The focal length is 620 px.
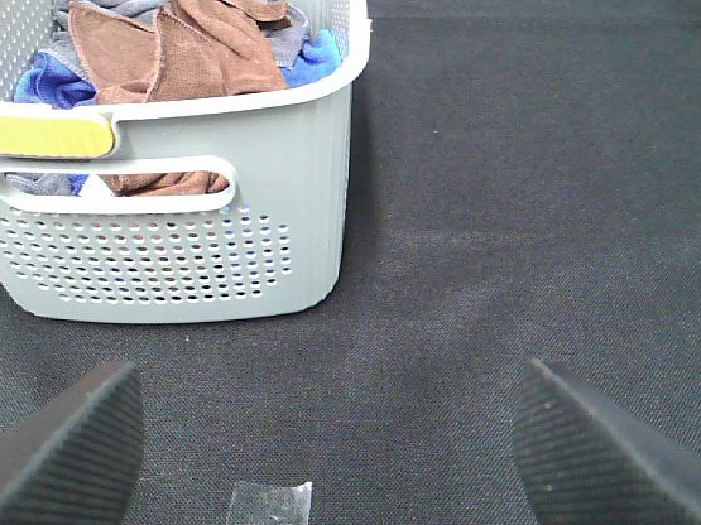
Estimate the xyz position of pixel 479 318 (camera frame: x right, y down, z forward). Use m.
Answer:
(0.090, 0.039, 0.440)

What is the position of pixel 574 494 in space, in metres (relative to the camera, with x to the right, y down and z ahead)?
(0.035, 0.036, 0.101)

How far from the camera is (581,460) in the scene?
9.7cm

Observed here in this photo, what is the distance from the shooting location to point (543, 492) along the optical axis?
0.11 metres

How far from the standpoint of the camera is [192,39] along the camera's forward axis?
42.0cm

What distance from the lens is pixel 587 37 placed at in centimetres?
68.3

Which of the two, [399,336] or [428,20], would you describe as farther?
[428,20]

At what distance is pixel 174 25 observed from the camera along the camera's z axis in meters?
0.41

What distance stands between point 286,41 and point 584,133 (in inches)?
11.14

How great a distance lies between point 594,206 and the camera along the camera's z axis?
514 millimetres

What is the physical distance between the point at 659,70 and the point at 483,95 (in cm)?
19.0

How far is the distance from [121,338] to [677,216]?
17.05 inches

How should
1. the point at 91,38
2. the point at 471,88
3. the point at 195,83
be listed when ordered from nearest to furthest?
the point at 195,83 < the point at 91,38 < the point at 471,88

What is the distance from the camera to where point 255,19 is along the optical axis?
0.54 m

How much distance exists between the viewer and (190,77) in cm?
41.2

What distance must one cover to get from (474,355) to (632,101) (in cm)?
34.2

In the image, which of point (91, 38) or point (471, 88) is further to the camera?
point (471, 88)

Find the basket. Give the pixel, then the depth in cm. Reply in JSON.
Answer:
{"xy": [168, 259], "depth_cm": 36.2}
